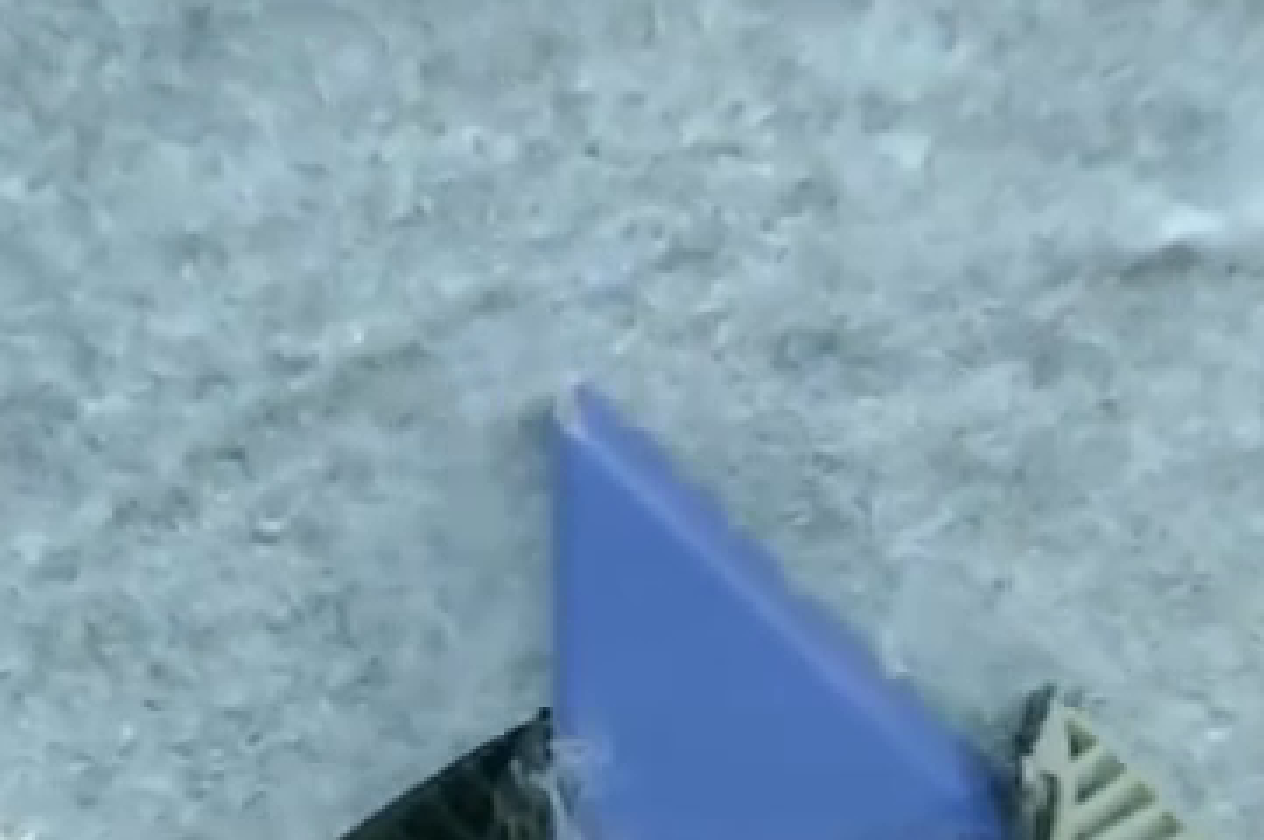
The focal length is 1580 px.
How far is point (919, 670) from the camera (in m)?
0.117
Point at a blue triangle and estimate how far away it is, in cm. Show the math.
Pixel: (691, 712)
Endpoints: (551, 759), (985, 759)
Size in pixels = 985 - 551 = 434 px
Actual size ~ 3.2 cm
Distance from the camera = focal length * actual size / size in pixels = 1580 * 3.2 / 434 = 11.6 cm
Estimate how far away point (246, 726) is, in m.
0.120
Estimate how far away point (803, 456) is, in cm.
10.9
